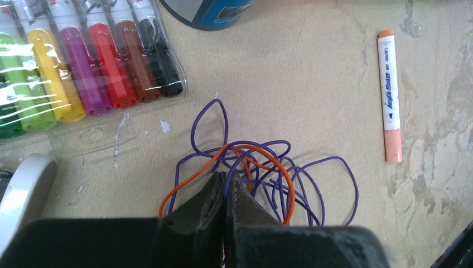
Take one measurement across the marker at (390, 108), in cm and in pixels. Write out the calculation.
Real size ~ 12.3 cm
Endpoints: (385, 30), (394, 162)
Size in the image = sqrt((394 - 385)**2 + (162 - 30)**2) = 132 px
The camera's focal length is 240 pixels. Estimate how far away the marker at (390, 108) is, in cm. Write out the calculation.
Distance from the camera = focal length * real size / size in the image = 240 * 12.3 / 132 = 22.4 cm
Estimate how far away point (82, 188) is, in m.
0.122
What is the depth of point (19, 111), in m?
0.102
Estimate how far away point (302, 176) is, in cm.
18.3
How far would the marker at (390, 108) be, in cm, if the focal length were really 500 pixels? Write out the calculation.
Distance from the camera = focal length * real size / size in the image = 500 * 12.3 / 132 = 46.6 cm
